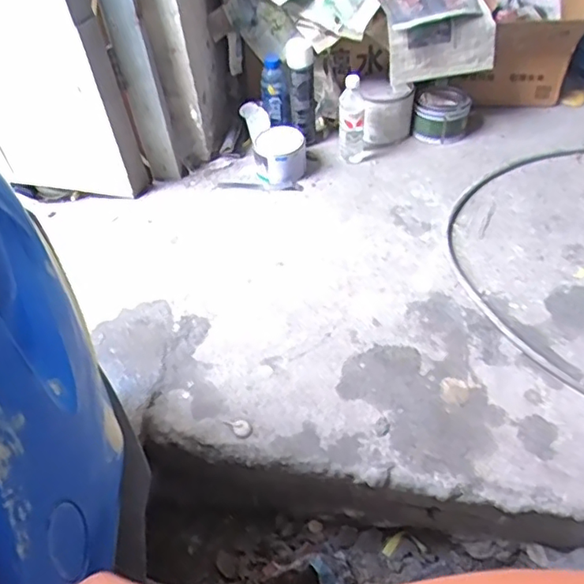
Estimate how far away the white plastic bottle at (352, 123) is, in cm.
145.1
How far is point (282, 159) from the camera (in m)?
1.41
